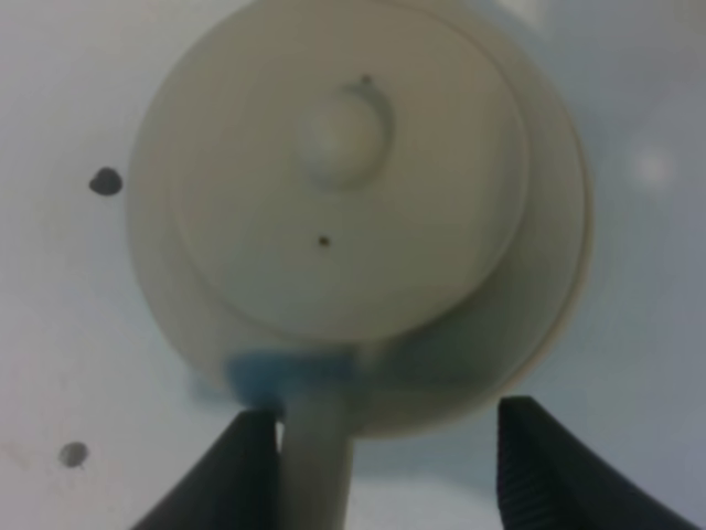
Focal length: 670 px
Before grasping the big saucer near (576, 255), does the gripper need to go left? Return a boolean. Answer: false
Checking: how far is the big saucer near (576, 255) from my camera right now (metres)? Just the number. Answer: 0.173
